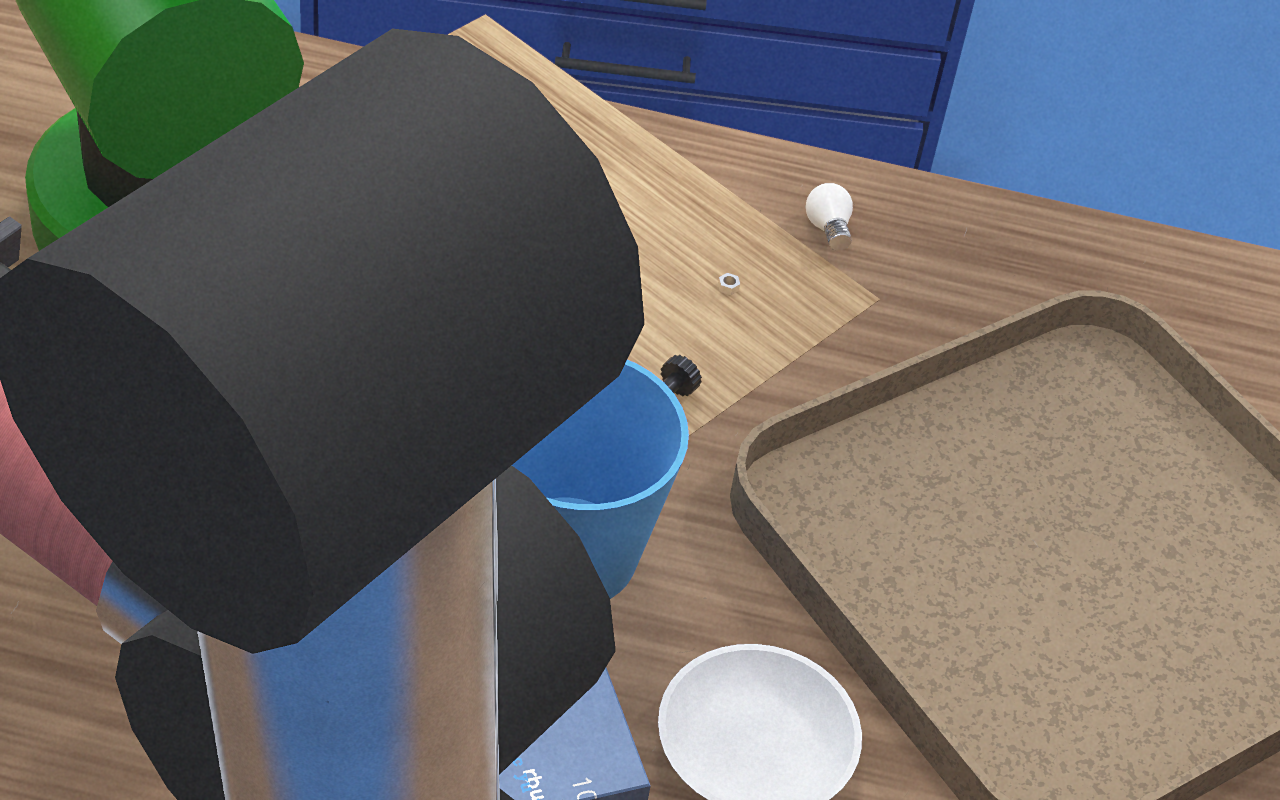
Operator: If you stretched a string from point 502,363 straight to the bowl at 759,726, how long would it be? Reply in plain English.
Robot: A straight line from point 502,363 to the bowl at 759,726 would be 47.9 centimeters long.
Operator: If you stretched a string from the bulb at 831,213 straight to point 828,57, how long would it be? Reply in plain English.
Robot: A straight line from the bulb at 831,213 to point 828,57 would be 121.5 centimeters long.
Operator: If you stretched a string from point 985,490 straight to the nut at 729,280, how long would it be? Reply in plain English.
Robot: A straight line from point 985,490 to the nut at 729,280 would be 17.1 centimeters long.
Operator: If you stretched a string from point 829,609 straight to point 183,780, how long would it be? Reply in plain English.
Robot: A straight line from point 829,609 to point 183,780 would be 37.3 centimeters long.
Operator: If you stretched a string from point 1099,727 straight to point 83,190, how long would it be? Reply in plain English.
Robot: A straight line from point 1099,727 to point 83,190 would be 52.8 centimeters long.
Operator: Does point 502,363 lie farther from the camera than the bowl at 759,726? (yes/no)
Robot: no
Operator: depth from camera for the nut at 729,280
Reply in plain English.
Robot: The image puts the nut at 729,280 at a depth of 109.1 centimeters.
Operator: For this image, determine the depth of point 183,780. Reply in plain English.
Robot: The range from the camera to point 183,780 is 63.6 centimeters.
